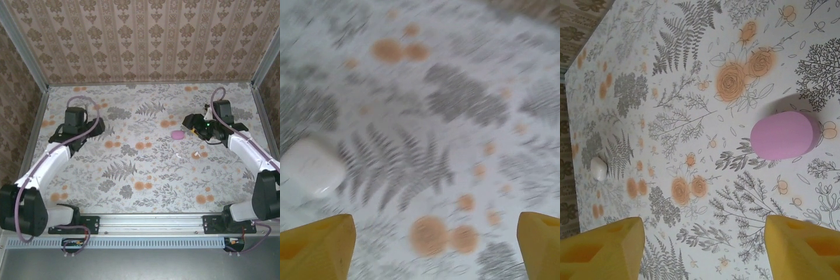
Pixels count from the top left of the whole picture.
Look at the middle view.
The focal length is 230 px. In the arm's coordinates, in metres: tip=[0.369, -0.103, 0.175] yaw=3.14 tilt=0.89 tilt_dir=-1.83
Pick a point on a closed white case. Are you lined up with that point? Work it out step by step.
Closed white case: at (314, 166)
Spot straight below the gripper: (390, 231)
Offset right in the picture ≈ -0.078 m
Offset up in the picture ≈ 0.057 m
Picture right, in the arm's axes = (cos(yaw), sin(yaw)) = (cos(3.14), sin(3.14)) = (-1.000, 0.002)
Picture up, in the arm's axes = (-sin(yaw), cos(yaw)) = (-0.002, -1.000)
Move = offset right × picture right + offset up × picture up = -0.078 × (-1.000, 0.002) + 0.057 × (-0.002, -1.000) = (0.078, -0.057) m
New position = tip + move = (0.369, -0.103) + (0.078, -0.057) = (0.447, -0.160) m
Length of the move = √(0.078² + (-0.057)²) = 0.097 m
Lined up (within 0.02 m)? 0.097 ≥ 0.02, so no
